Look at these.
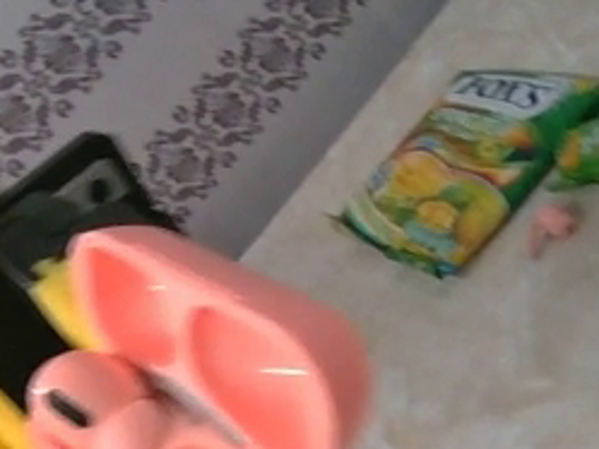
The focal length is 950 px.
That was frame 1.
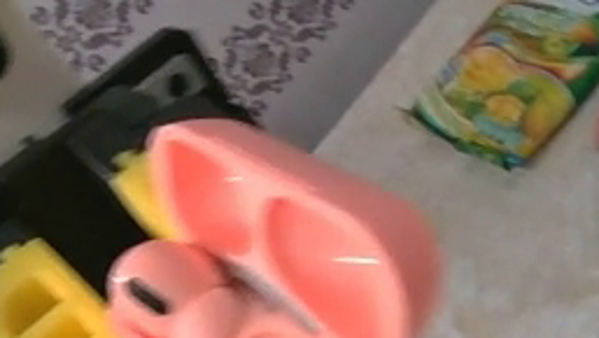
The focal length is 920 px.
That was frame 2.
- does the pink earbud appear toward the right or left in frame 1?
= left
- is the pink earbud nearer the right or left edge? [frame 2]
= left
